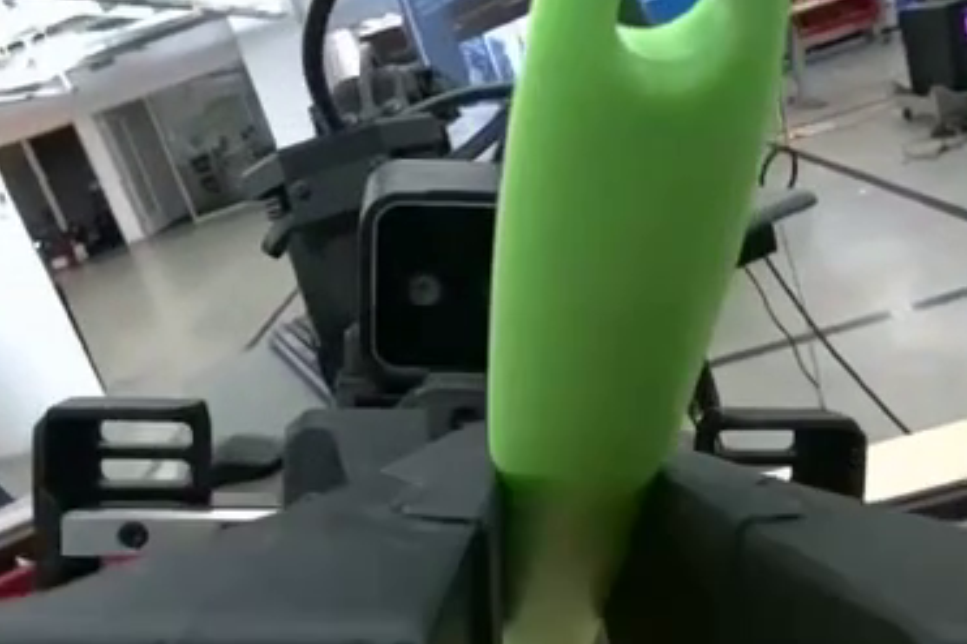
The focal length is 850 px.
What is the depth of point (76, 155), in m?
4.886
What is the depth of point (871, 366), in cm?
263.3
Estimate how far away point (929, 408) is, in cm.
233.1
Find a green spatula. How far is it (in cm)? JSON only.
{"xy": [639, 110], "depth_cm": 5.7}
